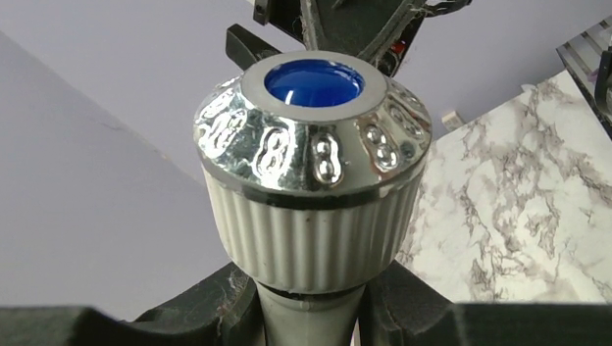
Is the surface at (329, 138) nearer the camera than the surface at (443, 282) is?
(A) No (B) Yes
(B)
Which of these two is further from the camera: the surface at (44, 245), the surface at (548, 127)?
(A) the surface at (44, 245) (B) the surface at (548, 127)
(A)
which is deeper the surface at (506, 161) or the surface at (112, 142)
(A) the surface at (506, 161) (B) the surface at (112, 142)
(B)
How much distance separates the camera from the surface at (152, 237)?
(A) 0.556 m (B) 0.841 m
(B)
distance the surface at (548, 127) and the surface at (506, 161)
(A) 0.020 m (B) 0.077 m (C) 0.040 m (D) 0.149 m
(B)
